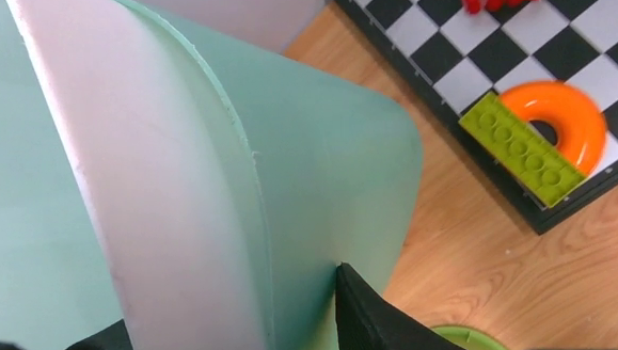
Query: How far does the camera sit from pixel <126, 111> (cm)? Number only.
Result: 7.9
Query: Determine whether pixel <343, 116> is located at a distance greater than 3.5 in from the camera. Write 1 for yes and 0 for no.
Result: 1
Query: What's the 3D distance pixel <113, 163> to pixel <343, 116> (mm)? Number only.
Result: 116
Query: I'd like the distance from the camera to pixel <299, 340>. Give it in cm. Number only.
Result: 11.8
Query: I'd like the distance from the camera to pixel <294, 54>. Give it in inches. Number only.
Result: 20.3
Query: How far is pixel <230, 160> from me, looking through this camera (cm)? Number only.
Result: 9.5
